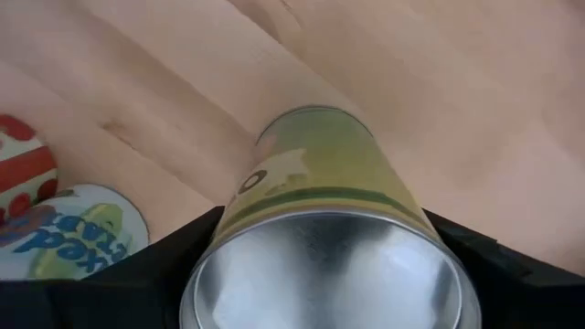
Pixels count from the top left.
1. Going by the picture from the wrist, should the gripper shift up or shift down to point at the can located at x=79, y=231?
Down
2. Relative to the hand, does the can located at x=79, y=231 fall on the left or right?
Left
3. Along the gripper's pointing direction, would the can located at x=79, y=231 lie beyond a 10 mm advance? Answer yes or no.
Yes
